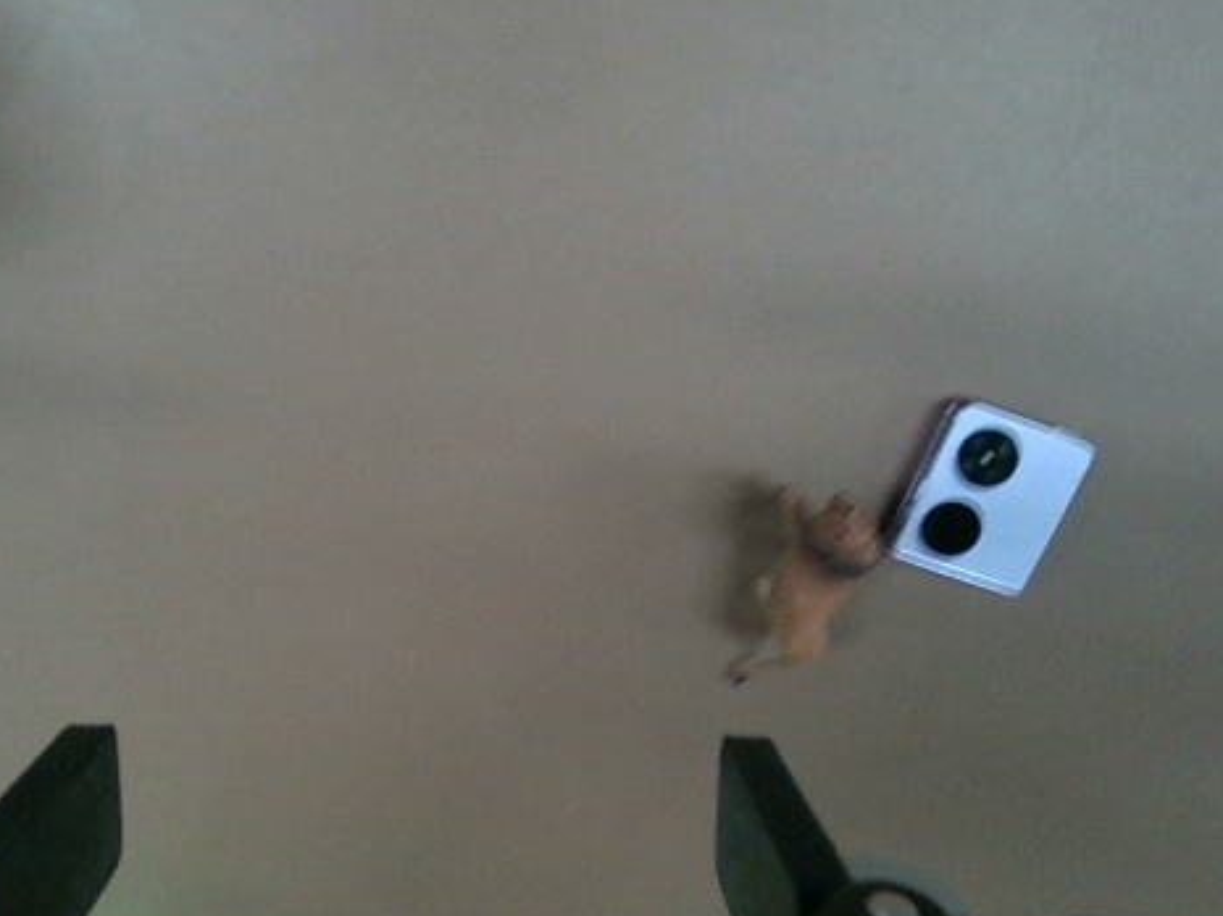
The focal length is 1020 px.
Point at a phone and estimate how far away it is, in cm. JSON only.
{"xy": [992, 488], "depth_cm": 50.0}
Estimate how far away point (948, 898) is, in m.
0.582
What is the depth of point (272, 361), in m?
0.505
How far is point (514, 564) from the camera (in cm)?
53.1
